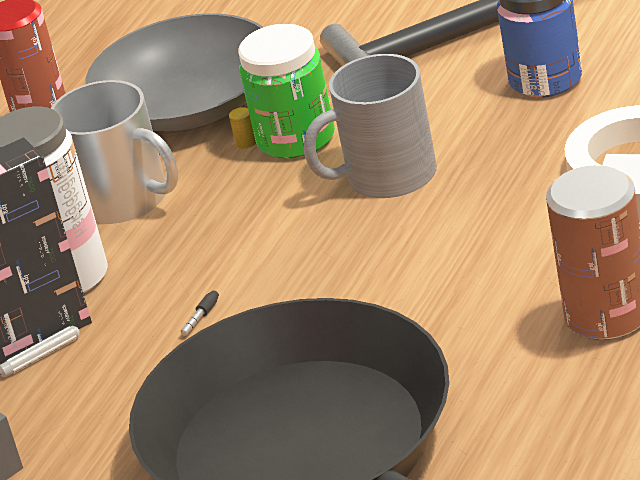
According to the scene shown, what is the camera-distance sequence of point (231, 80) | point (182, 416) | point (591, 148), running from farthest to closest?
point (231, 80) → point (591, 148) → point (182, 416)

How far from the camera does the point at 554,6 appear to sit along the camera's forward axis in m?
2.105

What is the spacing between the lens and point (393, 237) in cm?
202.6

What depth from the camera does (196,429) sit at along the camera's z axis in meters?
1.863

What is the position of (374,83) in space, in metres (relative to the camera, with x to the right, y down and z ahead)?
(0.046, -0.133, 2.094)

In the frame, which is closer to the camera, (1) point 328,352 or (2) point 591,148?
(1) point 328,352

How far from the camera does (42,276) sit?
6.426 feet

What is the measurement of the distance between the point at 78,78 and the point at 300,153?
0.963ft

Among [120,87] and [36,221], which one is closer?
[36,221]

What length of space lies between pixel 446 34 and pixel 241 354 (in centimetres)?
47.6

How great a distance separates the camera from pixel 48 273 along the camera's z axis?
1.960 m

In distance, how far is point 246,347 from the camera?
190.2cm

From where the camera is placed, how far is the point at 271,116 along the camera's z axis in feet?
6.953

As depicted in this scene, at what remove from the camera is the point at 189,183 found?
7.042ft

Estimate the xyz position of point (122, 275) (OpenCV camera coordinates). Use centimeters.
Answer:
(-16.5, 3.0, 205.1)

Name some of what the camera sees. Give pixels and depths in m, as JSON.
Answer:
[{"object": "hammer", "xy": [412, 34], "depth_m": 2.238}, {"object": "plug", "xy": [201, 311], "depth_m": 1.978}]

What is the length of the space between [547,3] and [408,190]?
20.2 centimetres

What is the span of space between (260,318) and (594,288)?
0.262 meters
